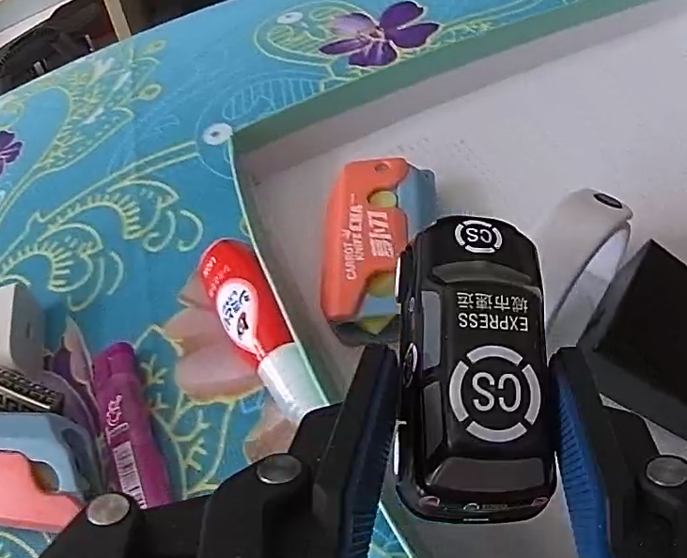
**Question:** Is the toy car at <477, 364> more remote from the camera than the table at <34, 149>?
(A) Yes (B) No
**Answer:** B

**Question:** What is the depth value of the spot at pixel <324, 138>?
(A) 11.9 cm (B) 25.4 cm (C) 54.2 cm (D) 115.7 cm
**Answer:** B

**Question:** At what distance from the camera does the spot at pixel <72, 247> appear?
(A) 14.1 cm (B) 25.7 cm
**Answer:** B

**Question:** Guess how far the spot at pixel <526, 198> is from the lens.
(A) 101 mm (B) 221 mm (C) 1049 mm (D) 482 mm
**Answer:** B

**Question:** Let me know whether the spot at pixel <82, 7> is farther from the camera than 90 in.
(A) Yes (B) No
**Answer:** B

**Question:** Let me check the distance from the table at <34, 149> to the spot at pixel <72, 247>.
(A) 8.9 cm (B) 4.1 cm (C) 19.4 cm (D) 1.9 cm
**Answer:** A

